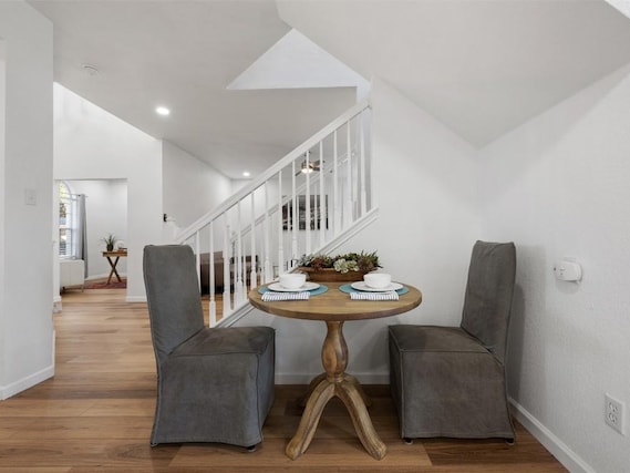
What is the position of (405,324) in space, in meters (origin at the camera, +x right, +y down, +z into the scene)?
(0.62, 0.60, 2.12)

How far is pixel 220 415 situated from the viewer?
1.47m

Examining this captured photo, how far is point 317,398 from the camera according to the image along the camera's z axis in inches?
59.7

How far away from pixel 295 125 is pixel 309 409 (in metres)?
3.79

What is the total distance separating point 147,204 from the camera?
500 centimetres

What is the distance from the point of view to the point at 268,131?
15.4 ft

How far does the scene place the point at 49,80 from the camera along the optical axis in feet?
7.63

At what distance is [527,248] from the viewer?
63.6 inches

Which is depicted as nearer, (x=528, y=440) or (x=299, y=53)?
(x=528, y=440)

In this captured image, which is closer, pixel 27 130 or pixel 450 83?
pixel 450 83

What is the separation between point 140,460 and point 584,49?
2.44 m

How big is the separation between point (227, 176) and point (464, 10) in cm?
748

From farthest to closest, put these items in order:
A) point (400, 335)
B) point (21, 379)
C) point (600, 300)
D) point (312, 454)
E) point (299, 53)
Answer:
point (299, 53) → point (21, 379) → point (400, 335) → point (312, 454) → point (600, 300)

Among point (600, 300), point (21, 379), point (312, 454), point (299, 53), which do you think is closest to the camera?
point (600, 300)

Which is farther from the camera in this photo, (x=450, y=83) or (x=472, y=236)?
(x=472, y=236)

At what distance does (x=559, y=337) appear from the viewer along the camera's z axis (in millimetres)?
1375

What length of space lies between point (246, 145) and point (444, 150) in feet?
13.2

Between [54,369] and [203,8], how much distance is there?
9.27 ft

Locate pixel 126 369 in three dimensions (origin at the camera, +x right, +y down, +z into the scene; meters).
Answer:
(-1.41, 1.00, 2.43)

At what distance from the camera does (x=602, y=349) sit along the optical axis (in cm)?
115

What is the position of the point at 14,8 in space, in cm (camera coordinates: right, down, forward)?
(-192, -147, 210)

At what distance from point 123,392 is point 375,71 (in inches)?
106

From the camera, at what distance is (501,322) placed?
1.49 m
